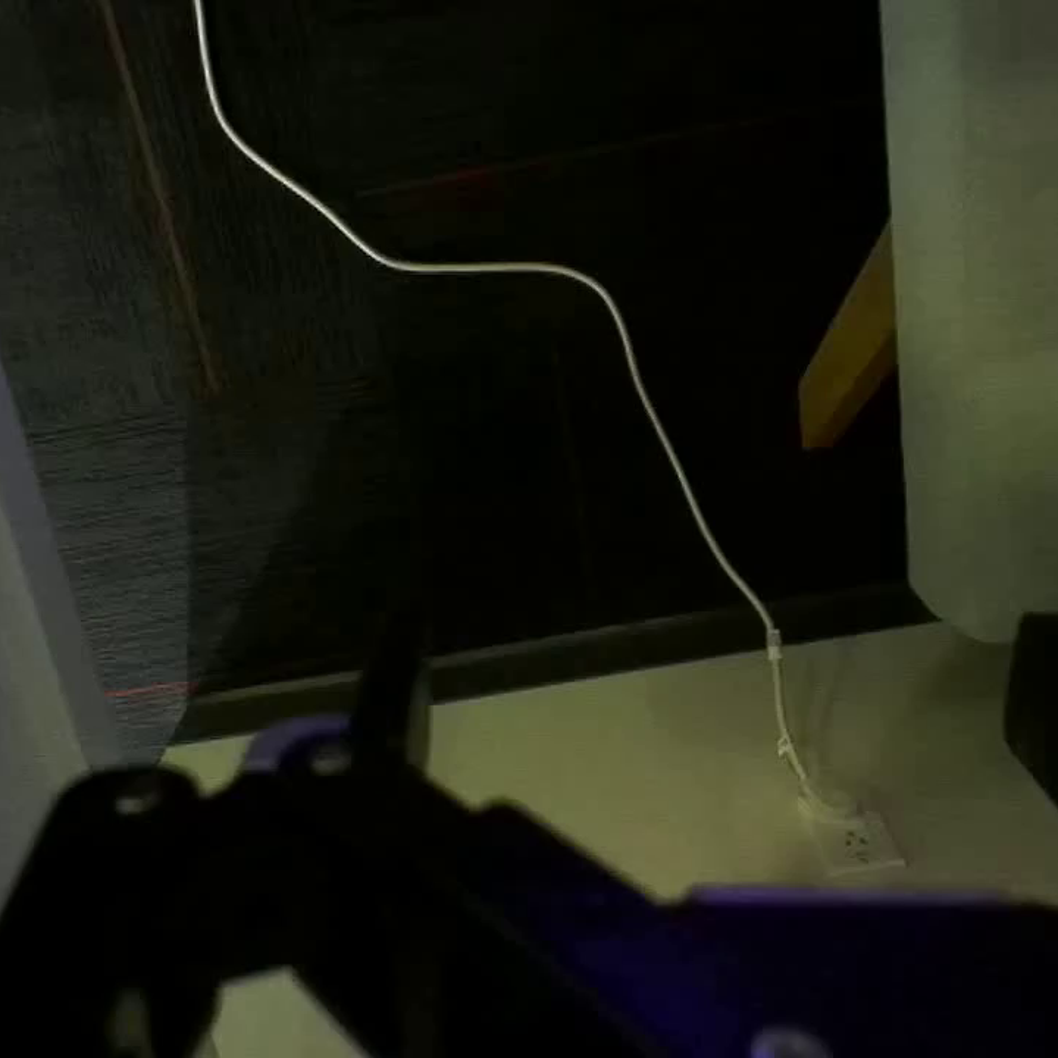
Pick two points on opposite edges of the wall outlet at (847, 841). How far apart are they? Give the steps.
Real span: about 6.7 cm
Edge pixels: (818, 846), (891, 835)
Span in pixels = sqrt((891 - 818)^2 + (846 - 835)^2) = 74 px
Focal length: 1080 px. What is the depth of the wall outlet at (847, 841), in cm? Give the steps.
Depth = focal length * real span / span in pixels = 1080 * 6.7 / 74 = 97.8 cm
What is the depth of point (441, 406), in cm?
132.9
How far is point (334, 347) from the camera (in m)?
1.302
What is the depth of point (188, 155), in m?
1.223
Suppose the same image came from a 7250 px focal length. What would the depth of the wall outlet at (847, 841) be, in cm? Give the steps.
Depth = focal length * real span / span in pixels = 7250 * 6.7 / 74 = 656.4 cm
